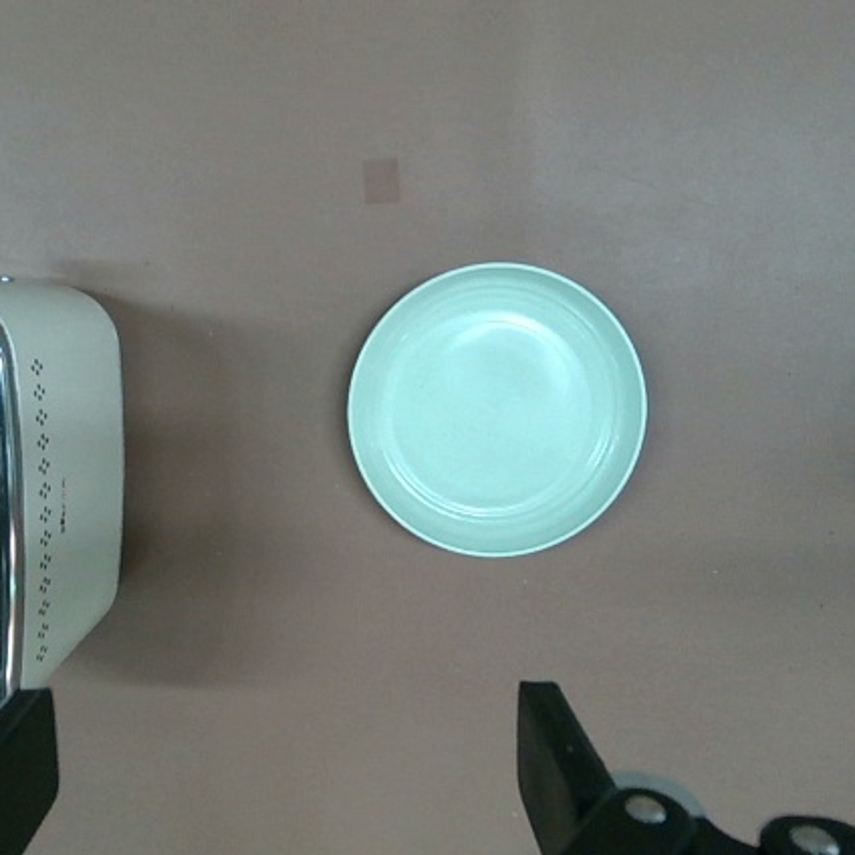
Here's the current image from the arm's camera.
the toaster vs the mint-green plate closest ... toaster
object width the mint-green plate (mm) ... 201
